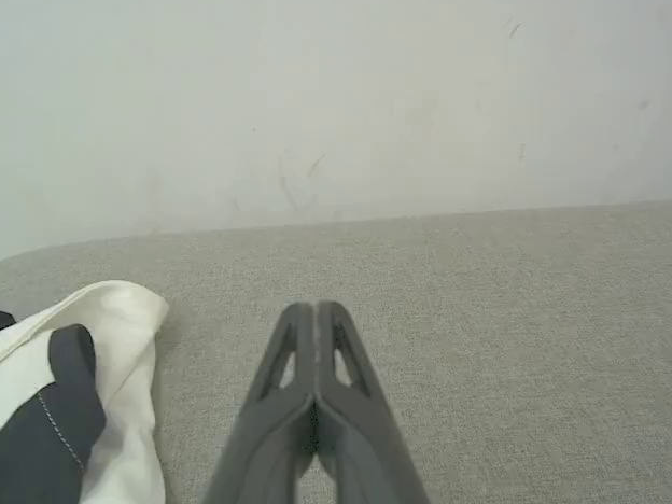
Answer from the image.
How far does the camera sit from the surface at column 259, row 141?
Roughly 562 mm

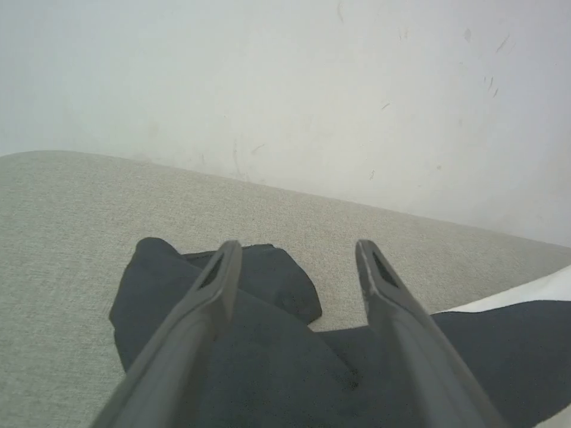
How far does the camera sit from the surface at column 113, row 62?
Roughly 454 mm

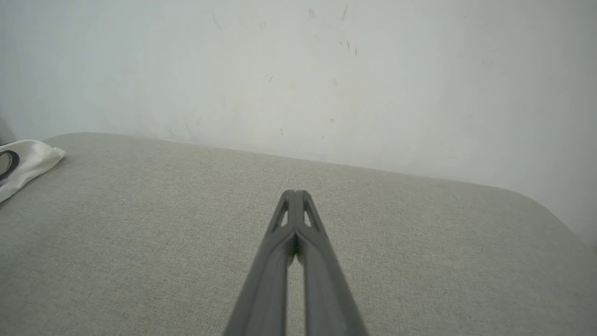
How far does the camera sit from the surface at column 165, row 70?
Roughly 553 mm

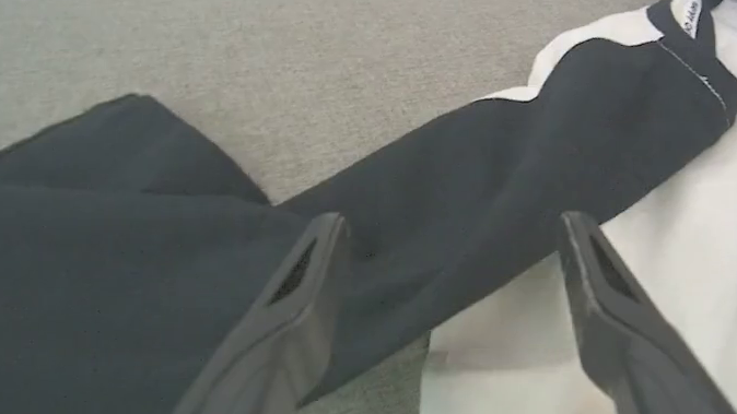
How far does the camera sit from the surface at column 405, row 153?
Roughly 204 mm

